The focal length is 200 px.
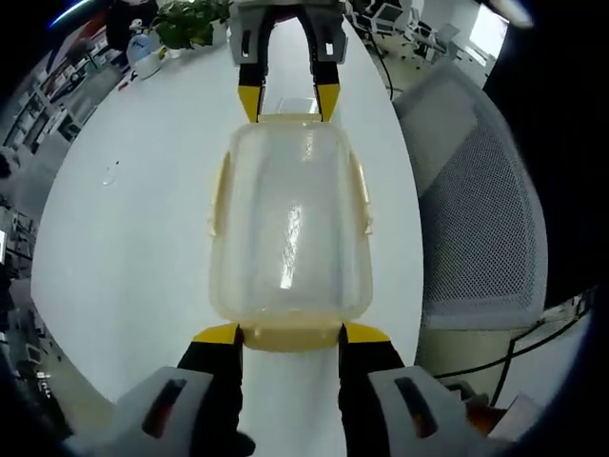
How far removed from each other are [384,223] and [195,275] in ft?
0.833

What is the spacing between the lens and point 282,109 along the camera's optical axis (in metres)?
0.321

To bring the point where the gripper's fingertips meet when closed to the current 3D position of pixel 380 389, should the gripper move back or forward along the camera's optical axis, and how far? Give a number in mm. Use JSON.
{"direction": "back", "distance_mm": 76}

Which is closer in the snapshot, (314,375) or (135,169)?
(314,375)

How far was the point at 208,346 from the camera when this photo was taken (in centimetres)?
7.6

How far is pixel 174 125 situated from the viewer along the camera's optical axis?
32.4 cm

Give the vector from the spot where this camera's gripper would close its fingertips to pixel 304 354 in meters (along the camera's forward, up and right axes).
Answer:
(0.074, -0.090, 0.008)

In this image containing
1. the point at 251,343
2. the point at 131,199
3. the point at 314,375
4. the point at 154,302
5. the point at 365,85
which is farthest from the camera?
the point at 365,85

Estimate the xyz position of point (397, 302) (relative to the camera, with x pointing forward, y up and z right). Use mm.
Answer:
(214, -87, 118)

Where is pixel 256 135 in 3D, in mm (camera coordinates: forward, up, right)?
(167, 87, -40)

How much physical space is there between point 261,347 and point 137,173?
0.393 meters

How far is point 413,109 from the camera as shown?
12.41 inches

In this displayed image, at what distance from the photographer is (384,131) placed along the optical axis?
0.305 meters

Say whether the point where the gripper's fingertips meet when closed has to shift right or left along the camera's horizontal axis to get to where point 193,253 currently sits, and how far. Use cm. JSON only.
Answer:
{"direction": "left", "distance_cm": 13.8}

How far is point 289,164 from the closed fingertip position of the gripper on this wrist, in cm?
11.4

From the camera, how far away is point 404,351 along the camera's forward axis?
193mm

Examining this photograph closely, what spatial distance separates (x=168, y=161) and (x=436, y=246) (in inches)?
18.11

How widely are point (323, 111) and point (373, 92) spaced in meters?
0.304

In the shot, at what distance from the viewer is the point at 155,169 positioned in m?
0.286

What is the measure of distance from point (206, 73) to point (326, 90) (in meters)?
0.504

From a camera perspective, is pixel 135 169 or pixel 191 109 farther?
pixel 191 109

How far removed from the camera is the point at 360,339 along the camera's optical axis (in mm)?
86

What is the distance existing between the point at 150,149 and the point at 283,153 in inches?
13.55

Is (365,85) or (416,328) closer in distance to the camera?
(416,328)

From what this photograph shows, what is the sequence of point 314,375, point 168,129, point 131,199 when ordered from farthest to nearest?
point 168,129, point 131,199, point 314,375

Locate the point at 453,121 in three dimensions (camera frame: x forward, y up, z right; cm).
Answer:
(23.4, 19.0, 26.5)

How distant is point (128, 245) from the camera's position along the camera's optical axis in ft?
0.795
